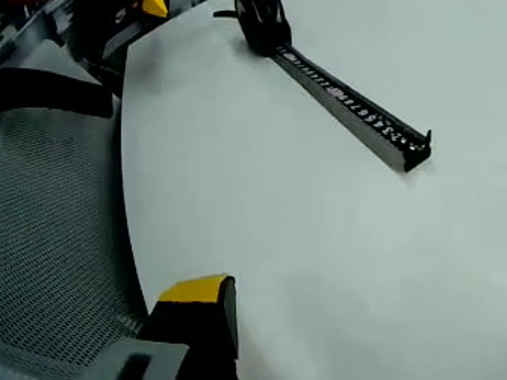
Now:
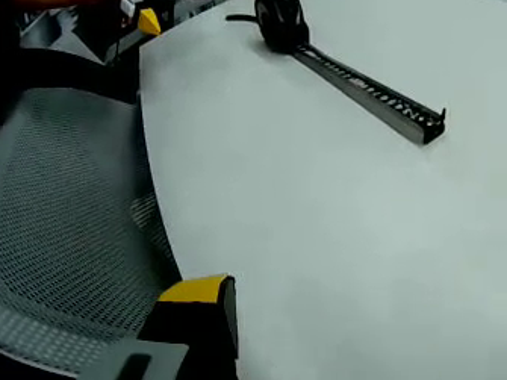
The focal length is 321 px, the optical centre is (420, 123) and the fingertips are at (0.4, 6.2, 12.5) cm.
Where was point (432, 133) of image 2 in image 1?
[415, 159]
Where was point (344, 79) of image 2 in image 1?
[322, 88]
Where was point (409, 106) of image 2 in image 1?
[390, 124]
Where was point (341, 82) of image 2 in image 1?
[319, 91]
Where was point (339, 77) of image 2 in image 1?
[318, 86]
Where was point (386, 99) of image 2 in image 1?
[366, 114]
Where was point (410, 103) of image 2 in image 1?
[392, 121]
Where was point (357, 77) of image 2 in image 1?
[336, 86]
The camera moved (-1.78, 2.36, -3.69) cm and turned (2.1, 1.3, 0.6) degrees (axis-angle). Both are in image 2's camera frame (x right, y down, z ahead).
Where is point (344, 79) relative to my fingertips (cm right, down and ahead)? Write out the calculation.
Same point in image 1: (322, 88)
Lens distortion: small
Without the rotation = (322, 88) rotated by (-2.1, -1.3, -0.6) degrees = (314, 101)
Shift in x = 314 - 344 = -30 px
Pixels from centre = 314 - 420 = -106 px
Depth = (focal length * move right - pixels from centre * move ahead) / shift = (321 * (-1.78) - (-106) * (-3.69)) / (-30) = (-571.38 - 391.14) / (-30) = -962.52 / (-30) = 32.1 cm
Right of the camera ~ -7.8 cm
Down from the camera ~ -4.5 cm
From the fingertips = (right, down, depth) - fingertips = (-7.8, -4.5, 32.1) - (0.4, 6.2, 12.5) = (-8.2, -10.7, 19.6) cm
Between the fingers? no
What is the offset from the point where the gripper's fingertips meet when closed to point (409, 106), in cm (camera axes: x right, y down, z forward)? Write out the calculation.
Same point in image 1: (390, 124)
Lens distortion: small
Without the rotation = (390, 124) rotated by (-2.1, -1.3, -0.6) degrees = (383, 136)
Shift in y = 136 - 106 = 30 px
Pixels from centre = 136 - 123 = 13 px
Depth = (focal length * move down - pixels from centre * move ahead) / shift = (321 * 2.36 - 13 * (-3.69)) / 30 = (757.56 - (-47.97)) / 30 = 805.53 / 30 = 26.9 cm
Right of the camera = (x - centre x) * depth / focal length = (409 - 420) * 26.9 / 321 = -0.9 cm
Down from the camera = (y - centre y) * depth / focal length = (106 - 123) * 26.9 / 321 = -1.4 cm
From the fingertips = (right, down, depth) - fingertips = (-0.9, -1.4, 26.9) - (0.4, 6.2, 12.5) = (-1.3, -7.6, 14.4) cm
Between the fingers? no
